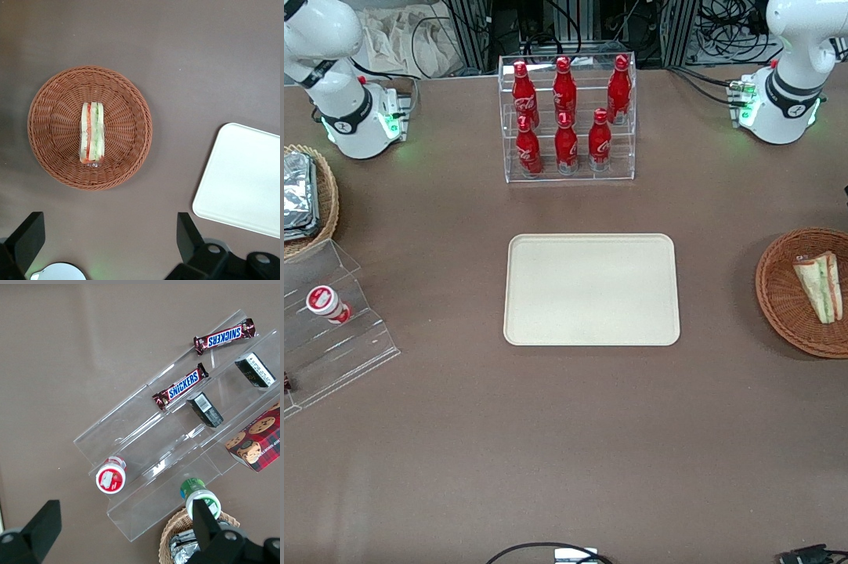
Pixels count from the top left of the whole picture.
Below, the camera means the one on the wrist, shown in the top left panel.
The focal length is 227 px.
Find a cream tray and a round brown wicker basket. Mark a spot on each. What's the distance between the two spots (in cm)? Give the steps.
Cream tray: at (262, 181), depth: about 58.7 cm
Round brown wicker basket: at (46, 141), depth: about 56.5 cm
Gap across the image: about 56.3 cm
Depth gap = 58.7 - 56.5 = 2.2 cm
Straight-line distance = sqrt(gap across the image^2 + depth gap^2) = sqrt(56.3^2 + 2.2^2) = 56.3 cm
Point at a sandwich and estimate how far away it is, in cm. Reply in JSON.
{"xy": [91, 131], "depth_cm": 49.4}
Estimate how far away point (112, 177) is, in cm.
55.5
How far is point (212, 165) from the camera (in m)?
0.58
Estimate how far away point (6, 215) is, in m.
0.64
